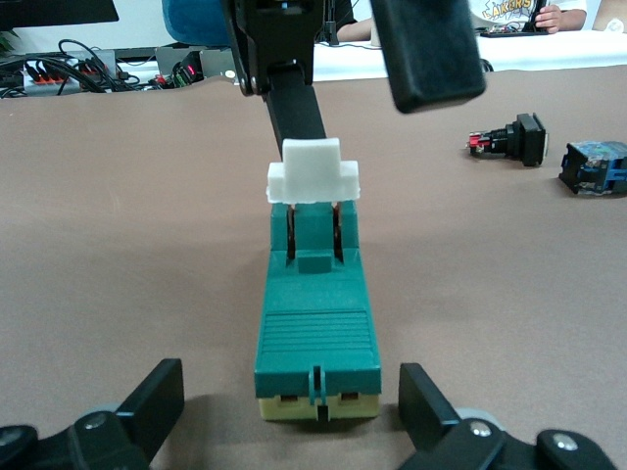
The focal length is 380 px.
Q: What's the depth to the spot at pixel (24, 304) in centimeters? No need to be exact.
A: 20
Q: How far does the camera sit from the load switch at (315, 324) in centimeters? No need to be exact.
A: 14
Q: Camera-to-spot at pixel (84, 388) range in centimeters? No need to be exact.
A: 16
